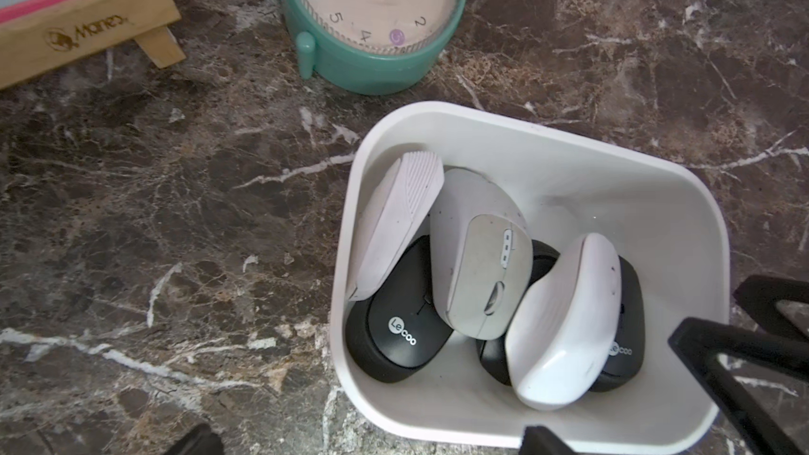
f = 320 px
What lateral offset do the fingertips have to make up to be aligned with the wooden stand at (48, 41)? Reply in plain English.
Answer:
Something like 0.152 metres left.
How big is the gap between the gripper tips and the black mouse at (398, 322)? Reply in plain English.
Answer:
Roughly 0.100 metres.
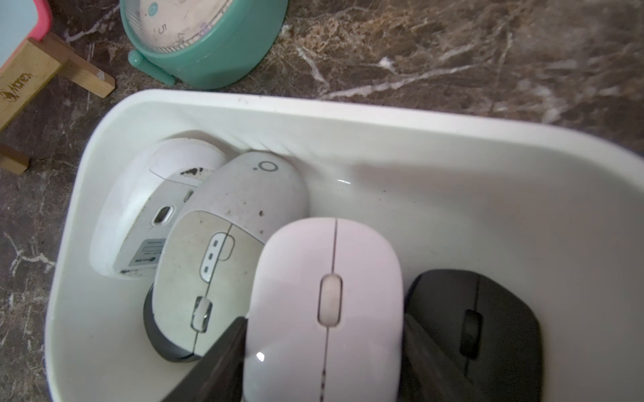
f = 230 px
What lateral offset do the fingertips have to make up to be aligned with the beige mouse at (223, 251)? Reply in plain English.
Answer:
Something like 0.046 metres left.
How big is the gap between the gripper tips and the white mouse at (328, 278)? Reply in plain English.
Answer:
Roughly 0.028 metres.
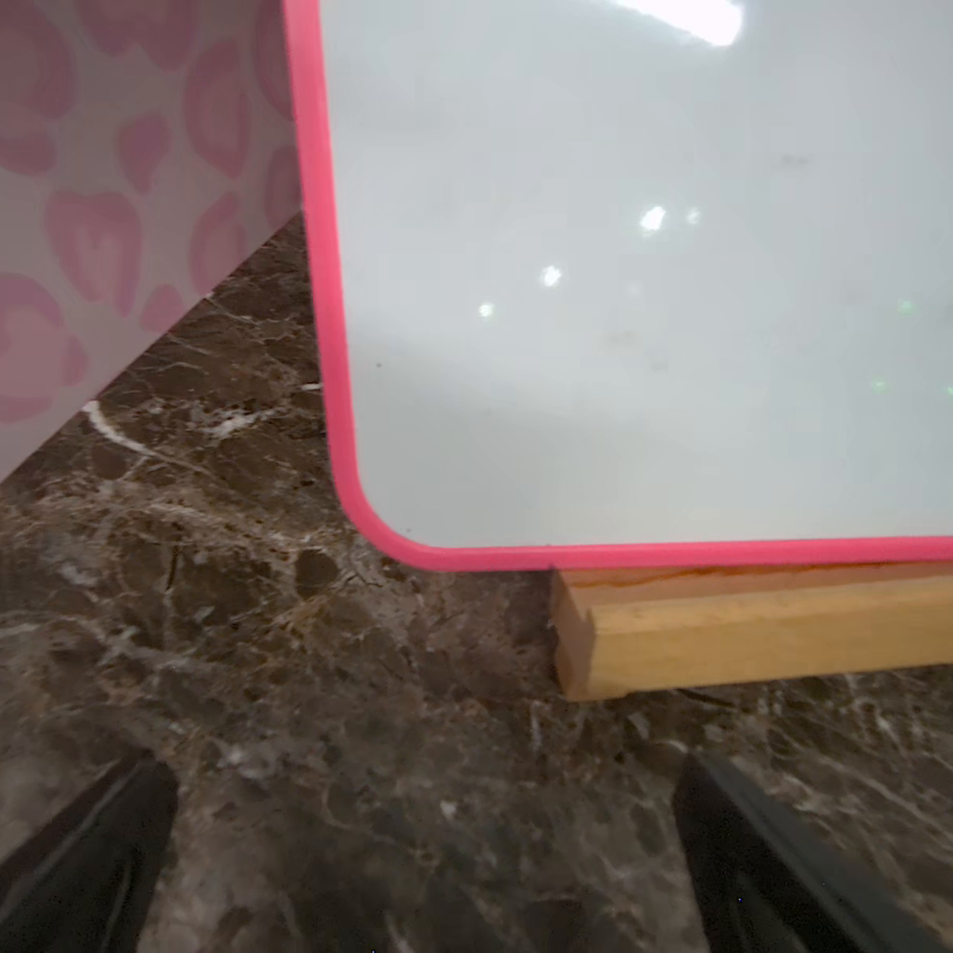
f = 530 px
What lateral offset do the fingertips have to make up to be aligned with the wooden easel at (874, 627)? Reply in plain English.
Answer:
Something like 0.094 metres right.
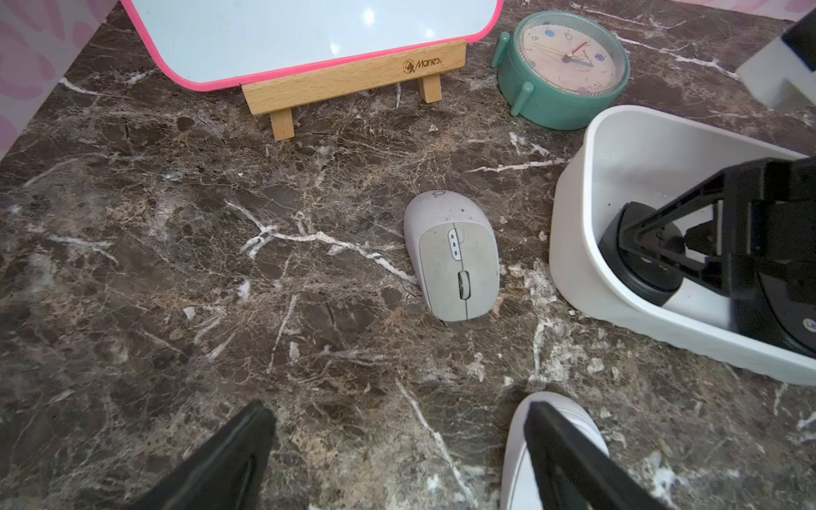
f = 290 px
What lateral offset do the fingertips have to make up to be aligned with the box at (574, 247)? Reply in plain English.
Answer:
Something like 0.120 metres right.
